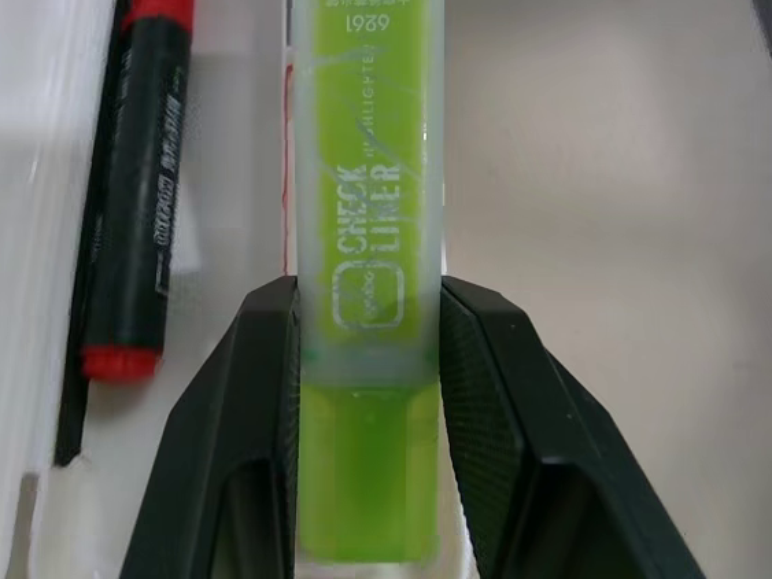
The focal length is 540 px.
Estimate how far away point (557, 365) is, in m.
0.070
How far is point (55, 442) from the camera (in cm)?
11.9
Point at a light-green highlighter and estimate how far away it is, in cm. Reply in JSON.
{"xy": [368, 238], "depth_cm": 8.7}
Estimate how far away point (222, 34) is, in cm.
16.0
